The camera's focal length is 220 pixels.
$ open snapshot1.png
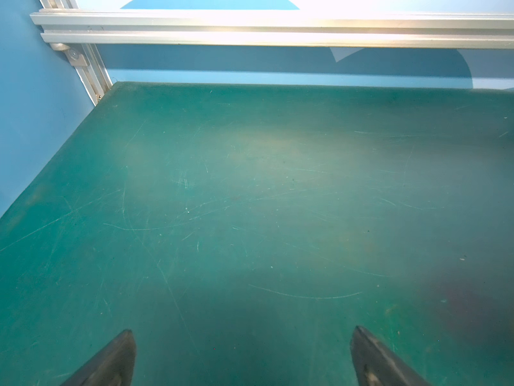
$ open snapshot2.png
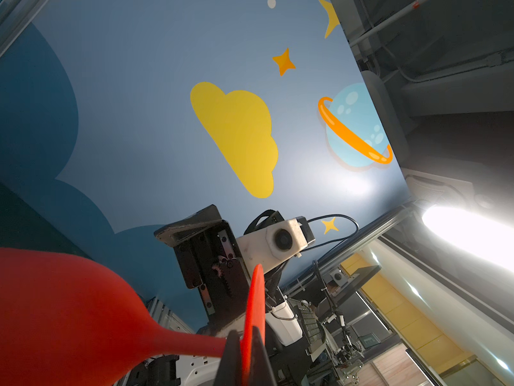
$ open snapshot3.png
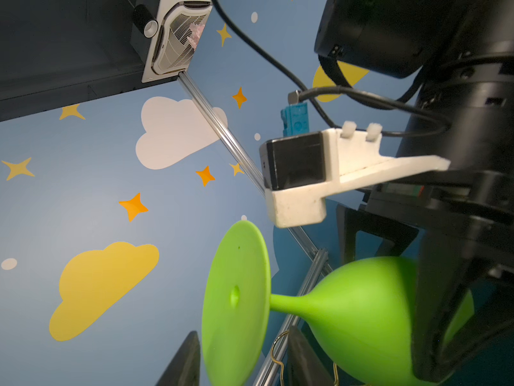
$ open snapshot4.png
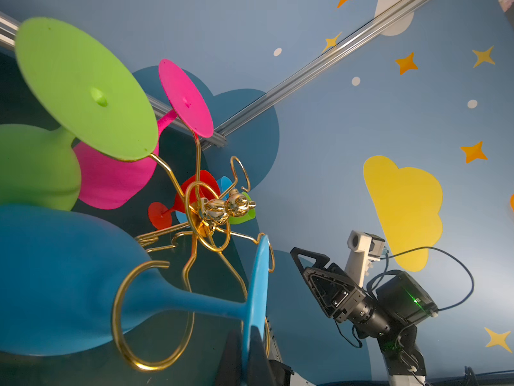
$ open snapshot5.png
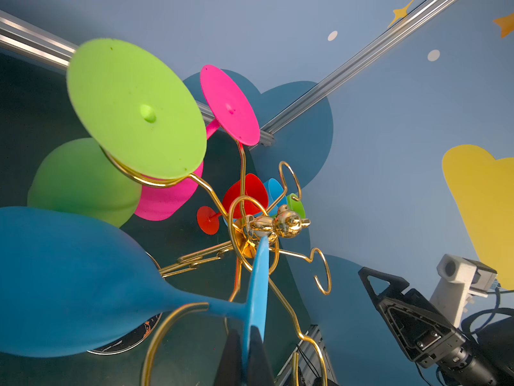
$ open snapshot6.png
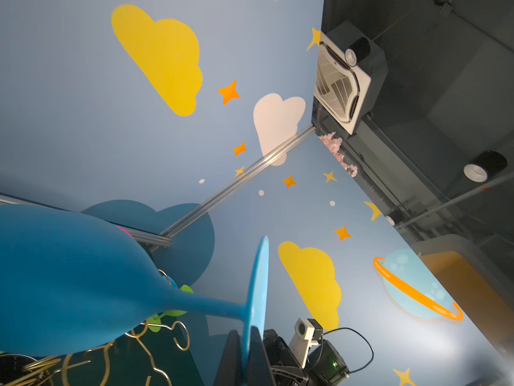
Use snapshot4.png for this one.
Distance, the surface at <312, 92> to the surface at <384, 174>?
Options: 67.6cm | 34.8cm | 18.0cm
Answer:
34.8cm
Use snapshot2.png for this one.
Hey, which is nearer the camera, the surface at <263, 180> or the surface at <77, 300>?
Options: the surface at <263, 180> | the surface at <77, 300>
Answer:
the surface at <77, 300>
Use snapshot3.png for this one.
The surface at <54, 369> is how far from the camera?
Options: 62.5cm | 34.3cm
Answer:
34.3cm
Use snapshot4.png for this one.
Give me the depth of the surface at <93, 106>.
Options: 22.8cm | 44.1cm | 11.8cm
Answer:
11.8cm
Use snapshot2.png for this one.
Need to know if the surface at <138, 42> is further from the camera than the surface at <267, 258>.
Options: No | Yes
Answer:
Yes
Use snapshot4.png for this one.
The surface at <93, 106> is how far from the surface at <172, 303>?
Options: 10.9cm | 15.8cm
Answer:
10.9cm
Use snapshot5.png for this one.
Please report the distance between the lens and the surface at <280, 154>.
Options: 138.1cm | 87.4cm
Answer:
87.4cm
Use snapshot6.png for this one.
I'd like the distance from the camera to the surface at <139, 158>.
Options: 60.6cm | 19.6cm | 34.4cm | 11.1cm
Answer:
60.6cm
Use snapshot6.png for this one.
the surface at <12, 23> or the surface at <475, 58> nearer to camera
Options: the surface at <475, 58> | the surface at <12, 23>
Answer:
the surface at <12, 23>
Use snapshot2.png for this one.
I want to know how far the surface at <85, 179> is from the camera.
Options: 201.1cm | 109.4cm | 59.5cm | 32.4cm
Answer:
59.5cm
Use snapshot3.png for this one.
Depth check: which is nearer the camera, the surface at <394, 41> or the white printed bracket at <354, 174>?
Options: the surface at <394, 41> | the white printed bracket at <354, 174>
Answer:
the white printed bracket at <354, 174>
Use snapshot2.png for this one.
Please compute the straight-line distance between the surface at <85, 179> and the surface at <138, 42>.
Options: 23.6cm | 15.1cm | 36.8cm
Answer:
36.8cm
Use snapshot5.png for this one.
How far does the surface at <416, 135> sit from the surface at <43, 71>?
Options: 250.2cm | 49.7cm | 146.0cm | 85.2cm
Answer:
85.2cm
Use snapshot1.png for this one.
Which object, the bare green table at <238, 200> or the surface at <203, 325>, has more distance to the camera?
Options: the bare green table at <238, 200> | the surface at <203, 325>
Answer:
the bare green table at <238, 200>
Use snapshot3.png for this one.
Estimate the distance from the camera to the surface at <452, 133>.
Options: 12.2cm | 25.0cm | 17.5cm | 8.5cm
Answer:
12.2cm
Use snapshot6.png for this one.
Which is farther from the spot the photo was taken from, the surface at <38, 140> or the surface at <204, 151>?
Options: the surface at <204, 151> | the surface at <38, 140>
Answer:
the surface at <204, 151>
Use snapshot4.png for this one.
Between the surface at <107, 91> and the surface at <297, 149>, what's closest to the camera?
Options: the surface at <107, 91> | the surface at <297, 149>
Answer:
the surface at <107, 91>
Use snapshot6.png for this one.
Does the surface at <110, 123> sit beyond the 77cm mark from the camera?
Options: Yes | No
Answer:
No
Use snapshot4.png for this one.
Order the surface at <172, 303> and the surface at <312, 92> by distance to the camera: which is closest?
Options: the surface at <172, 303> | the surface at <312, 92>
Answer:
the surface at <172, 303>
